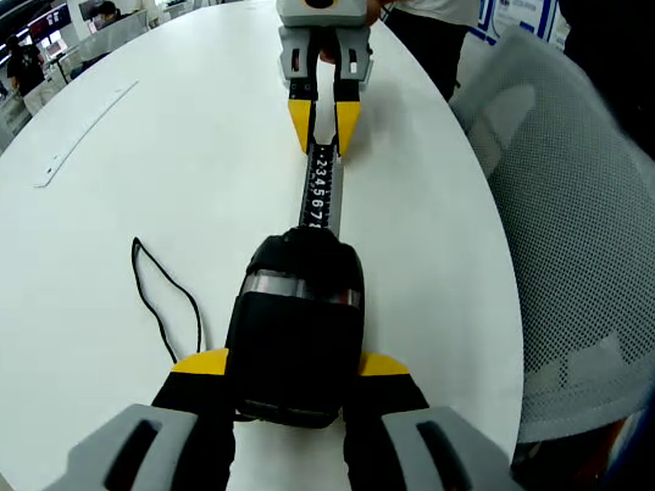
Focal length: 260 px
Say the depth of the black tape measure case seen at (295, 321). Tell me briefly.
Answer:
Around 8 centimetres.
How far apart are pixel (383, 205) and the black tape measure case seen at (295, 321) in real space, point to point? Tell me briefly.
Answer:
Approximately 15 centimetres.
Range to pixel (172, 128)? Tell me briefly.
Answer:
Depth: 25 centimetres.
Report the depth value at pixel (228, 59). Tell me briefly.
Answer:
Maybe 37 centimetres.
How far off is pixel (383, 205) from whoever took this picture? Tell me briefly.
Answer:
Depth: 21 centimetres.
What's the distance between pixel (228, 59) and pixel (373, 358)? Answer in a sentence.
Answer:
I get 53 centimetres.
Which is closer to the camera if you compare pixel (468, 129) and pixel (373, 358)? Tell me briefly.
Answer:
pixel (373, 358)
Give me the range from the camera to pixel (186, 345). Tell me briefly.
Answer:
About 14 centimetres from the camera.
